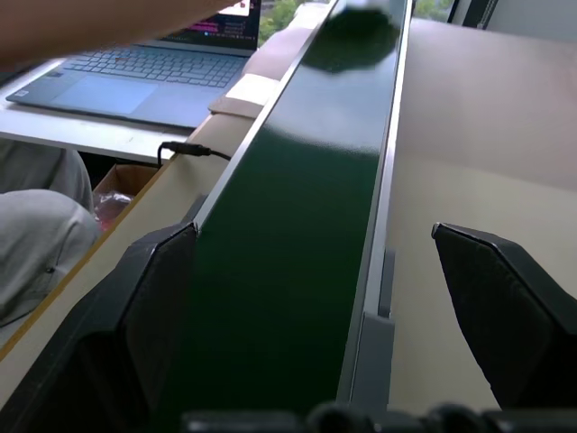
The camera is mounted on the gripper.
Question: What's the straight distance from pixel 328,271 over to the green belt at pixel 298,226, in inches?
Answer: My estimate is 1.1 in.

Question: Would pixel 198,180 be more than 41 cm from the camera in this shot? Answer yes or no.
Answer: no

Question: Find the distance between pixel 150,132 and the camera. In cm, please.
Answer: Approximately 48.4 cm.

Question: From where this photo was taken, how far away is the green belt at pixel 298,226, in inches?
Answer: I'd estimate 6.8 in.

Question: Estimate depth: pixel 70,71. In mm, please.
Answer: Around 587 mm.

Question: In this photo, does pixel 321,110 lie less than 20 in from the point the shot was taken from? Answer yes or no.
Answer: yes

